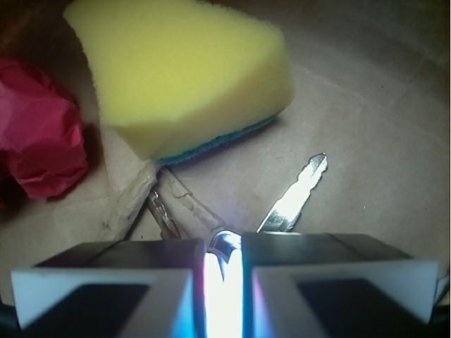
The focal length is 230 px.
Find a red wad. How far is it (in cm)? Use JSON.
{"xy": [39, 134], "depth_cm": 6.1}
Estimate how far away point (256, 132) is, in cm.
8.1
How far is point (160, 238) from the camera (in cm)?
7.9
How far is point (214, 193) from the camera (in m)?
0.080
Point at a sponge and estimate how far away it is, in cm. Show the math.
Pixel: (184, 70)
Edges: (96, 89), (272, 25)
Size in the image = sqrt((272 - 96)^2 + (89 - 25)^2) = 187 px
True size ≈ 4.3 cm
Distance from the camera = focal length * true size / size in the image = 230 * 4.3 / 187 = 5.3 cm
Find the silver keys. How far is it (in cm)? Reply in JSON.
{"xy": [296, 193], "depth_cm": 7.7}
